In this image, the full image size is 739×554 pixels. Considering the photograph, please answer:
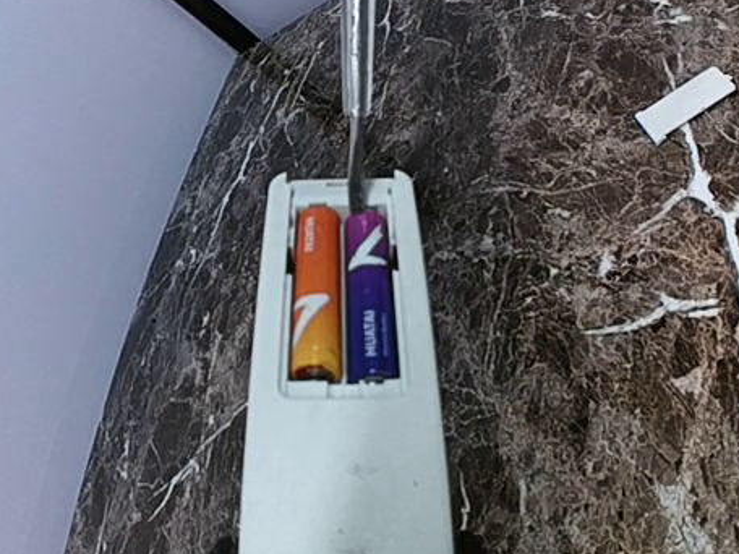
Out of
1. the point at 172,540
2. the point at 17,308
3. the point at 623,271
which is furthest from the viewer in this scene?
the point at 17,308

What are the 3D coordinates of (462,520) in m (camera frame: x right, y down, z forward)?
(0.049, 0.125, 0.265)

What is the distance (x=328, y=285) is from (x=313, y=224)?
0.018 meters

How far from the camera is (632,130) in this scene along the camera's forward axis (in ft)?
0.980

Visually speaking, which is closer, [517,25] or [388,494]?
[388,494]

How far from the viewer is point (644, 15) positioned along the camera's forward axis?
325 millimetres

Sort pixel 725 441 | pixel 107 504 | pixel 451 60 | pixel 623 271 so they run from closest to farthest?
pixel 725 441 < pixel 623 271 < pixel 451 60 < pixel 107 504

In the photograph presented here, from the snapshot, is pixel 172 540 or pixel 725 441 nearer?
pixel 725 441

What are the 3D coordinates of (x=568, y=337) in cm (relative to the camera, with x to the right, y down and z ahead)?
(10.3, 3.1, 27.4)

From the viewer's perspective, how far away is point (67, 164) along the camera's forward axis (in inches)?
24.04

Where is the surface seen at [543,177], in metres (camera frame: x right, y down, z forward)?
(0.108, -0.061, 0.328)

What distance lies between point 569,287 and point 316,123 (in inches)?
13.14

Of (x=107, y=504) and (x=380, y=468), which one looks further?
(x=107, y=504)

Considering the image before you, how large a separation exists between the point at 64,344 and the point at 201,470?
0.291 m

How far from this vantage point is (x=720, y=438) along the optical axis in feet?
0.665

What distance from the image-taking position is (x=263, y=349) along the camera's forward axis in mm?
105

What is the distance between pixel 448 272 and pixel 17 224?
0.505 meters

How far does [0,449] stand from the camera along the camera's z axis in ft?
1.641

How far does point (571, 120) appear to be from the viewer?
1.093 feet

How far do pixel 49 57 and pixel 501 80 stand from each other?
0.571 meters

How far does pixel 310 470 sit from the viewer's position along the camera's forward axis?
0.292 ft

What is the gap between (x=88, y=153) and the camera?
63.5cm

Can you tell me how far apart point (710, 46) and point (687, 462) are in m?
0.244
